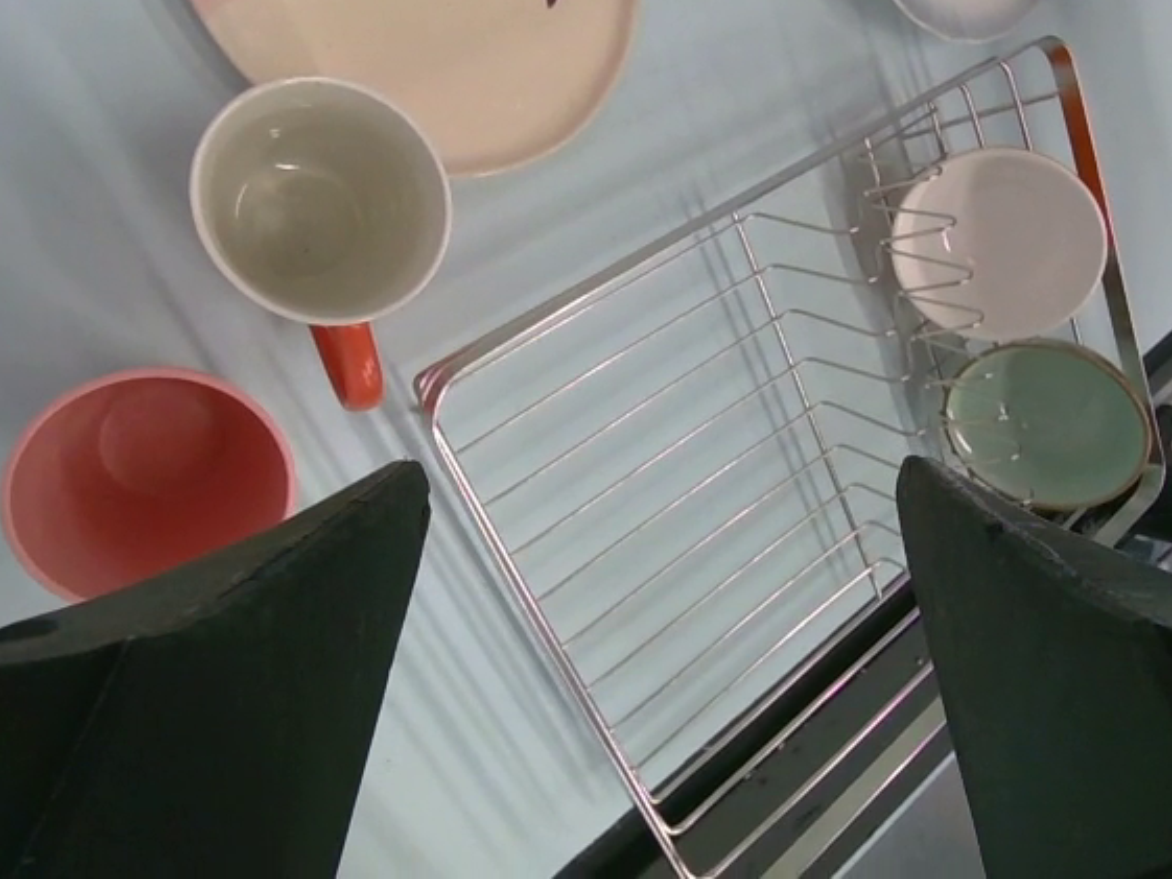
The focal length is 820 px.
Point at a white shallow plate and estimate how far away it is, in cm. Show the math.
Location: (1022, 232)
Edge pixels: (891, 245), (1106, 245)
Size in pixels = 1106 - 891 = 215 px
Actual size ≈ 11.7 cm
Distance from the camera = focal length × actual size / size in pixels = 820 × 11.7 / 215 = 44.6 cm
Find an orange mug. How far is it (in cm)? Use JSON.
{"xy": [320, 201], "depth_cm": 35.7}
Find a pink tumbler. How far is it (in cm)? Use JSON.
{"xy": [153, 466], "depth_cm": 33.5}
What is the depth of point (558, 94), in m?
0.41
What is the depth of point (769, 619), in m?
0.52
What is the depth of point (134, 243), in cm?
32.7
